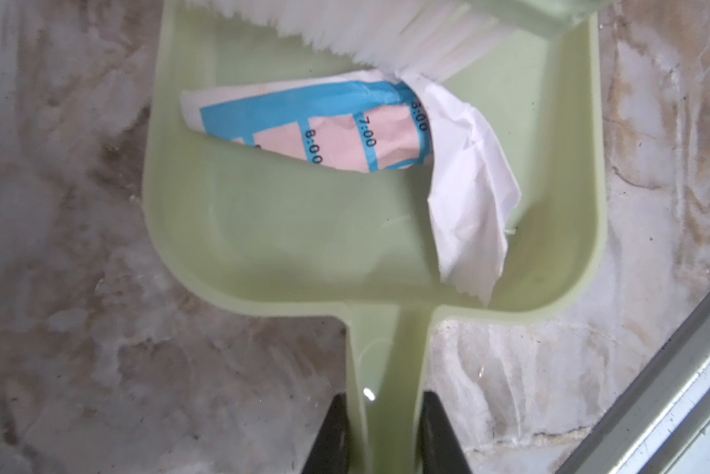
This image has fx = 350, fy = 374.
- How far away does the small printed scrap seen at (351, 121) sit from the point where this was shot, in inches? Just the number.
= 4.1
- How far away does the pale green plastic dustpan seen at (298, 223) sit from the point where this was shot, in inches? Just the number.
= 4.3
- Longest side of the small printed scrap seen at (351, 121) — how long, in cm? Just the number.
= 6.1
